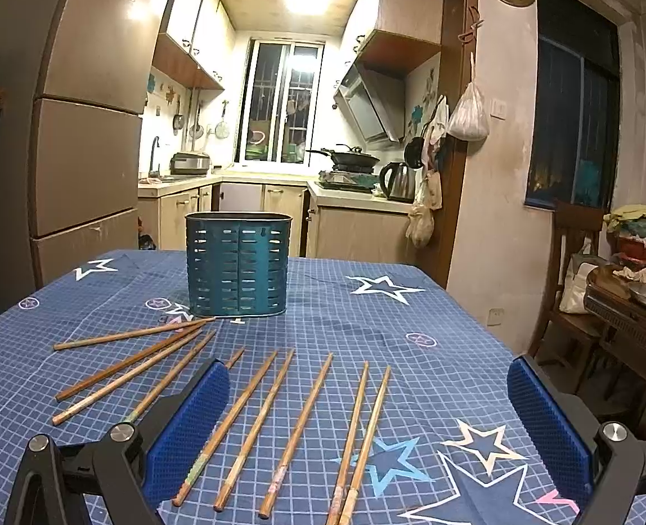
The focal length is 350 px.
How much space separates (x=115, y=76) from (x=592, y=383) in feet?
8.201

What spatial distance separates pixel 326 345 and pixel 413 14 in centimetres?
173.1

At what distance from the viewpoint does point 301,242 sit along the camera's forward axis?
308.2 cm

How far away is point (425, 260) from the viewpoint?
1.636m

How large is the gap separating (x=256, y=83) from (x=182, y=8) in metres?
1.723

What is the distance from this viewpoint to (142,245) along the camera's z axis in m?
1.564

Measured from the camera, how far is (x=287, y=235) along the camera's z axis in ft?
1.613

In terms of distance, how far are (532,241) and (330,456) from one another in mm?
1614

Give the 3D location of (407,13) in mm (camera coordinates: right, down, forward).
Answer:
(385, -1269, 1394)

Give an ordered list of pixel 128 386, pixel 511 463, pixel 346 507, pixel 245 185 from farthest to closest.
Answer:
pixel 245 185 > pixel 128 386 > pixel 511 463 > pixel 346 507

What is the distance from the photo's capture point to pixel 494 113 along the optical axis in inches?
50.70

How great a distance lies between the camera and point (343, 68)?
7.783 ft

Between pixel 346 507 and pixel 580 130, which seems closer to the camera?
pixel 346 507

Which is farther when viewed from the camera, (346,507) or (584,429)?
(346,507)

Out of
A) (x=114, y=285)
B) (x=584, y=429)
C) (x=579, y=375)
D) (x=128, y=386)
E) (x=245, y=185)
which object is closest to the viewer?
(x=584, y=429)

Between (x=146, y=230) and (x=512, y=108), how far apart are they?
185.9 cm

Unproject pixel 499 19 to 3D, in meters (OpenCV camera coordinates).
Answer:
(0.780, -1.138, 1.159)

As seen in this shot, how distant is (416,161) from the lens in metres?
1.479

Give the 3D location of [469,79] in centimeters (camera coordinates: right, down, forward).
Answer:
(60.4, -79.3, 124.0)

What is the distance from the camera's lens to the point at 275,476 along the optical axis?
0.702 ft

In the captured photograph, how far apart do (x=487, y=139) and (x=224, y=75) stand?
263.5 centimetres

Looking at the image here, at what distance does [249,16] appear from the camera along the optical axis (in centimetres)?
261.5

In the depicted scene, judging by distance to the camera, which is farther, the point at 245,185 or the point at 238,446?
the point at 245,185
